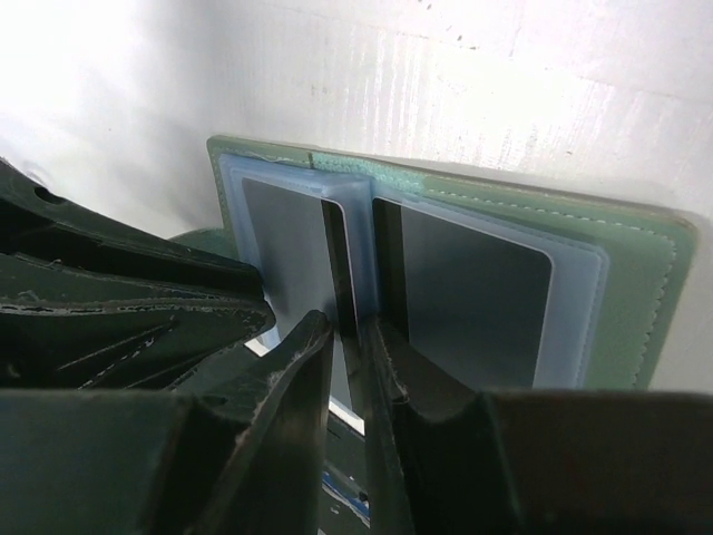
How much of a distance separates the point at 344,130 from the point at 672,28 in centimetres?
7.8

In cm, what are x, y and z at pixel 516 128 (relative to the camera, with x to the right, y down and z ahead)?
(3.6, -3.0, 9.6)

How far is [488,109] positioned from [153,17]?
132 millimetres

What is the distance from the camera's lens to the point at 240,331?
0.526 feet

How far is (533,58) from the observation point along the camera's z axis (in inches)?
3.46

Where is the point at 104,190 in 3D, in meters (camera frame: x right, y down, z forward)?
(-0.152, -0.045, 0.265)

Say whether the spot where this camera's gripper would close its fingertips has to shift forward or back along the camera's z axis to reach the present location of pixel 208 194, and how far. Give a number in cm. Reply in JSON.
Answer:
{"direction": "forward", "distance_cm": 4.1}

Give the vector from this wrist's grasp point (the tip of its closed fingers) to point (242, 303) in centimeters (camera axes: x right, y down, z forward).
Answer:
(-3.7, -0.5, 0.6)

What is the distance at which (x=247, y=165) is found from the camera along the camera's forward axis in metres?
0.151

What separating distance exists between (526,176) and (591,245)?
2.1cm

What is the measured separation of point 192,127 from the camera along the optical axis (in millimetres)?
175

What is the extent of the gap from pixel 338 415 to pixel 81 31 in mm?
212

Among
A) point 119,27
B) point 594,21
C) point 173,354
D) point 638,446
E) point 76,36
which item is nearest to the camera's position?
point 638,446

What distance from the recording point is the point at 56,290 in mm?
119

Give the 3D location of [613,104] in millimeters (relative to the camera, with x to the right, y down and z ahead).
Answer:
(50, -31, 83)

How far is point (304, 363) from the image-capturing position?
93 mm

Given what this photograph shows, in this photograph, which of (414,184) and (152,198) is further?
(152,198)

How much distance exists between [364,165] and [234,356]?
16.6cm

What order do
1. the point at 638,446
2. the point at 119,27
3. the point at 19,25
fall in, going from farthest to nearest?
the point at 19,25, the point at 119,27, the point at 638,446

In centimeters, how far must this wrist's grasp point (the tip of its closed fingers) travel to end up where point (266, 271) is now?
4.0

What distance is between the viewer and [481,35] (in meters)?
0.092

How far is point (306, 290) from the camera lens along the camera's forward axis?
0.502 ft

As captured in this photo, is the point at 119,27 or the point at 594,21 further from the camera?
the point at 119,27

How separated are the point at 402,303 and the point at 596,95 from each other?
7.4cm

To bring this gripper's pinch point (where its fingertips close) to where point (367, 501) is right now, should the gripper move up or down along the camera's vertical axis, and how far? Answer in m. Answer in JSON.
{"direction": "down", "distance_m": 0.108}

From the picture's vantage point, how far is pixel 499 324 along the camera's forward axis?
0.376 ft

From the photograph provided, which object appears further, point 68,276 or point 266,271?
point 266,271
